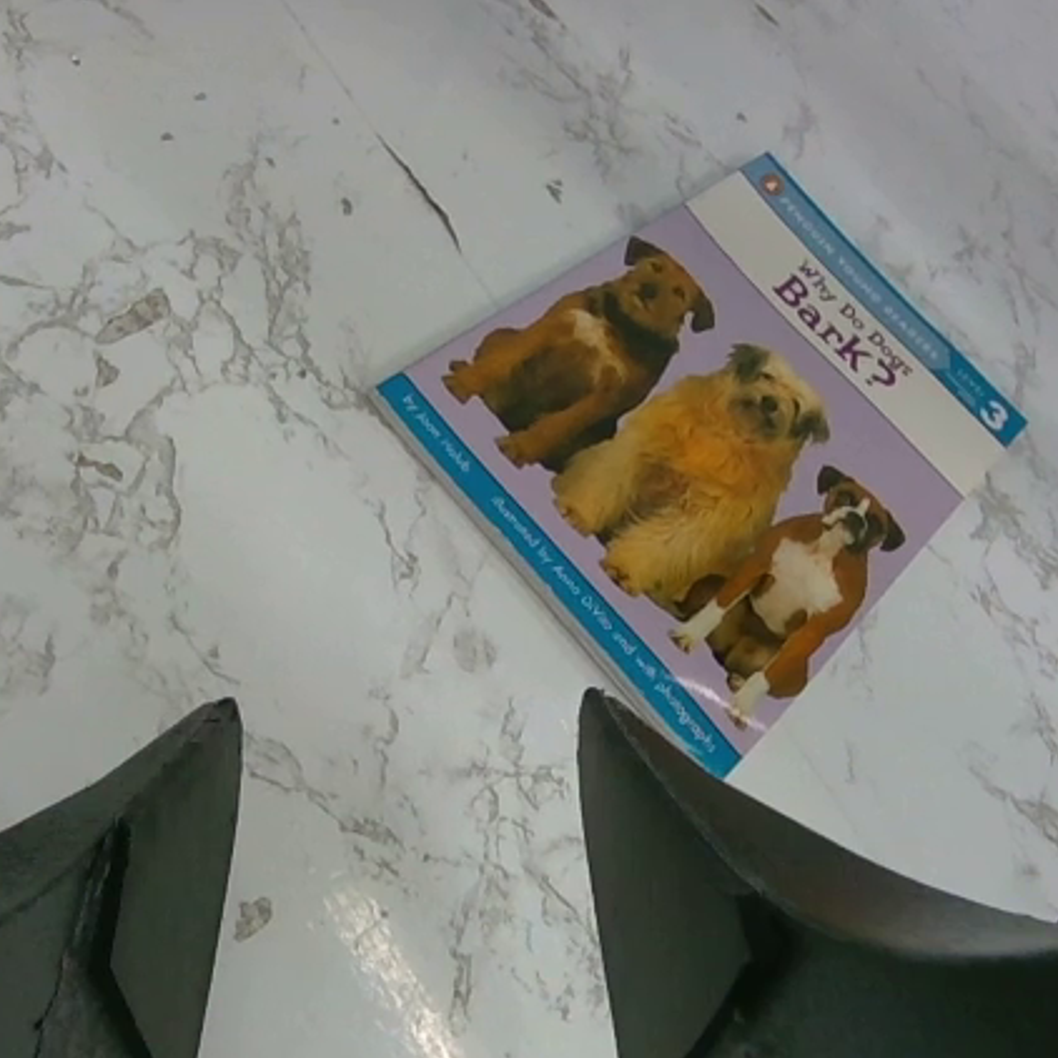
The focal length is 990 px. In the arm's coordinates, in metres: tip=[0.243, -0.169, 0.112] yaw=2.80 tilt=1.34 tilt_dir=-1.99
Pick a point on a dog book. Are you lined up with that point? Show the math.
Dog book: pixel (713, 432)
Spot straight below the gripper: (279, 854)
Offset right in the picture: about 0.137 m
Offset up in the picture: about 0.147 m
Picture right, in the arm's axes = (cos(yaw), sin(yaw)) = (cos(2.80), sin(2.80)) = (-0.942, 0.335)
Picture up, in the arm's axes = (-sin(yaw), cos(yaw)) = (-0.335, -0.942)
Move = offset right * picture right + offset up * picture up = 0.137 * (-0.942, 0.335) + 0.147 * (-0.335, -0.942) = (-0.178, -0.093) m
Goal = tip + move = (0.243, -0.169) + (-0.178, -0.093) = (0.065, -0.262) m
Length of the move = sqrt((-0.178)^2 + (-0.093)^2) = 0.201 m
Lined up (within 0.02 m)? 0.201 >= 0.02, so no
